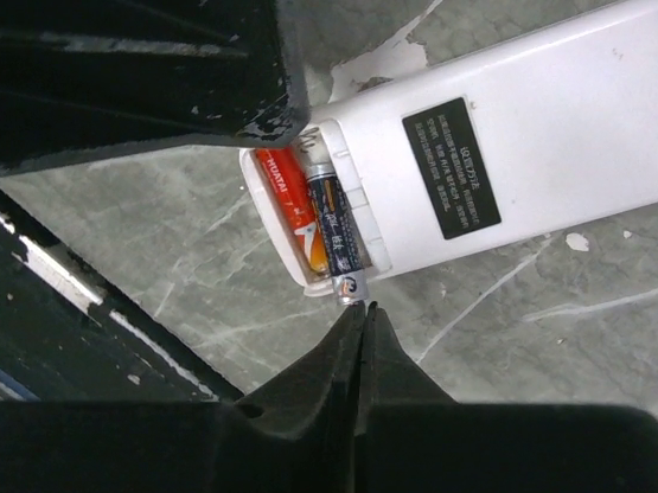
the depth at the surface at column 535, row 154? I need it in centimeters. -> 13.2
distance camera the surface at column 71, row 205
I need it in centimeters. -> 18.6
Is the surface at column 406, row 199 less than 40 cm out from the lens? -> Yes.
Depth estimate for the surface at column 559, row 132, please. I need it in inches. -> 5.1
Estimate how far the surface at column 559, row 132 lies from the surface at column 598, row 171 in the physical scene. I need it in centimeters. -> 1.6
